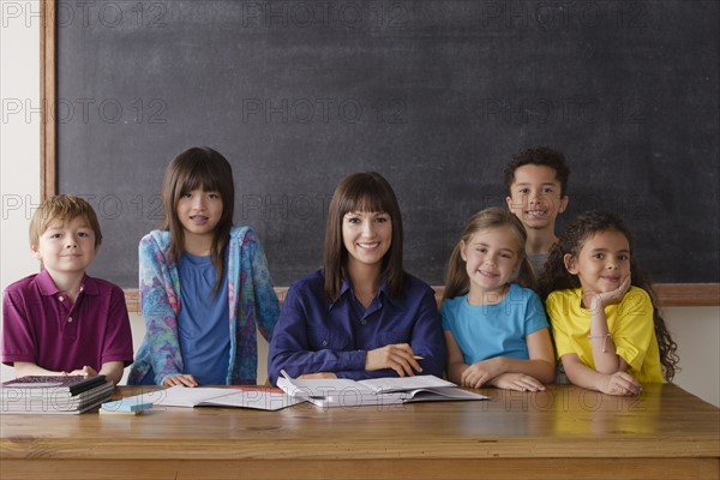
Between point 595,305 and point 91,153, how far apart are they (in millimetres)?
1904

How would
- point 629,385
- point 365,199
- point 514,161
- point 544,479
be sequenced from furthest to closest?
1. point 514,161
2. point 365,199
3. point 629,385
4. point 544,479

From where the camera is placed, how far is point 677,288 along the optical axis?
3068 mm

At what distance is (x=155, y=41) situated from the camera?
3.08 meters

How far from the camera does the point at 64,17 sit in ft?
10.1

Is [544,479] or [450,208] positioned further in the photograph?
[450,208]

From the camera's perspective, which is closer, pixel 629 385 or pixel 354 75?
pixel 629 385

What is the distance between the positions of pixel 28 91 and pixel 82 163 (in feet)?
1.10

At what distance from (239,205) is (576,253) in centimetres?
127

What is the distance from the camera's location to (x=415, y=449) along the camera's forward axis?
152cm

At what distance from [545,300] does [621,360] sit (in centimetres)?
32

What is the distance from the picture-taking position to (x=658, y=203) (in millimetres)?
3100

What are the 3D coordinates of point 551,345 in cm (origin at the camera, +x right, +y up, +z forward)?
(54, -30, 233)

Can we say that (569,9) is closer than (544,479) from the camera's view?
No

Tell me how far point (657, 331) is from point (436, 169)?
100 centimetres

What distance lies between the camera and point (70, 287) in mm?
2420

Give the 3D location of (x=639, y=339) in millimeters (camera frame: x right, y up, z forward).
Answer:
(762, -270, 2260)

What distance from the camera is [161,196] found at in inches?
122

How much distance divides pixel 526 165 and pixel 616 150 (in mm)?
401

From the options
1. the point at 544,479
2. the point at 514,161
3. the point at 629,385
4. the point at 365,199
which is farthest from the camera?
the point at 514,161

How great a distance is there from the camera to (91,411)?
180 centimetres

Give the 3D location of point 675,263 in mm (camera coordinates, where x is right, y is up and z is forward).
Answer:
(1179, -88, 3098)

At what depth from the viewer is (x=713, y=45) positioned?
3.11 m
